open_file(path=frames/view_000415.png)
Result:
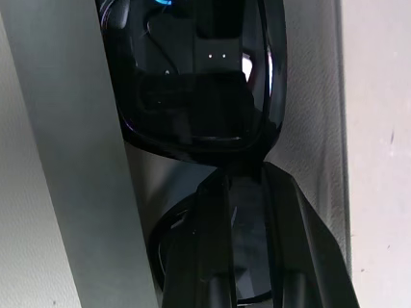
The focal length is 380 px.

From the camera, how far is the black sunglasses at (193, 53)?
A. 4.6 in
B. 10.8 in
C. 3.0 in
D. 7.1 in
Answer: A.
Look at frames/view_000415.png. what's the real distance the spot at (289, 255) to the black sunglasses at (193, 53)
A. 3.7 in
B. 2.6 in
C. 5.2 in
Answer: B.
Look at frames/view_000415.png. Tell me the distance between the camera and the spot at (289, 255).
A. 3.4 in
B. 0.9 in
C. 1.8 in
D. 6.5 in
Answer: A.
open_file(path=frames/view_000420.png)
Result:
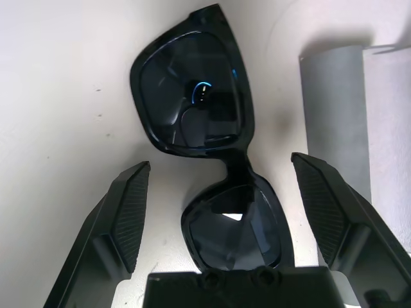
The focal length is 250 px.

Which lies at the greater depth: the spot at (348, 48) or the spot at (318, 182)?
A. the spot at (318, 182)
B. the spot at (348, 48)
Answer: B.
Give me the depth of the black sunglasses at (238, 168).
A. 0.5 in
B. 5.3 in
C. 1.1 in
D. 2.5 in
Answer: B.
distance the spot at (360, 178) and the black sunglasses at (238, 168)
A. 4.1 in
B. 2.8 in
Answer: B.
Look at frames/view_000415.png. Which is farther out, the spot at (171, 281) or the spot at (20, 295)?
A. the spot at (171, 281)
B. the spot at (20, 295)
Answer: B.
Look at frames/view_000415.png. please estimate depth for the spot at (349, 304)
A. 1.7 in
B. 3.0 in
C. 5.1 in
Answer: B.
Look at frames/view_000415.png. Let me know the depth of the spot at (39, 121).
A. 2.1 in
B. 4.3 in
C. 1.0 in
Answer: B.
